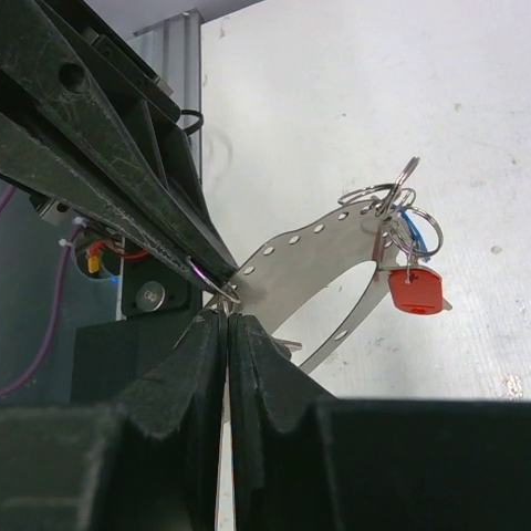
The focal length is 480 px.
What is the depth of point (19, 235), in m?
0.557
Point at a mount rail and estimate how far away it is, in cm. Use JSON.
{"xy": [164, 55], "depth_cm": 58.1}
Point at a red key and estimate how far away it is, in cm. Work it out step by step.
Location: (415, 290)
Edge pixels: (390, 293), (441, 290)
Size in pixels = √((441 - 390)² + (293 - 290)²) = 51 px
Real size ≈ 2.1 cm
Depth = focal length · real size / size in pixels = 480 · 2.1 / 51 = 19.8 cm
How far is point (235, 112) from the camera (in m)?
0.507
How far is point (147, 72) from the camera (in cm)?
19.3
